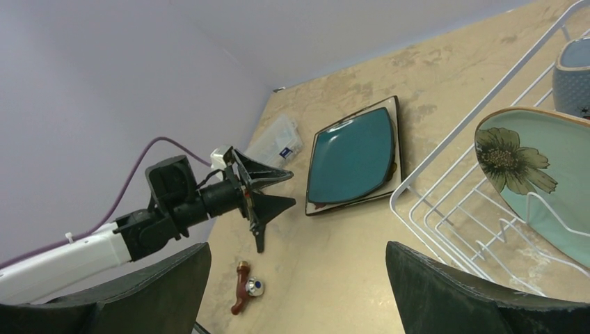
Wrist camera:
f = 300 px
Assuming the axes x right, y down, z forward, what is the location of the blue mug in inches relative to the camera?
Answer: (10.5, -4.1, 11.6)
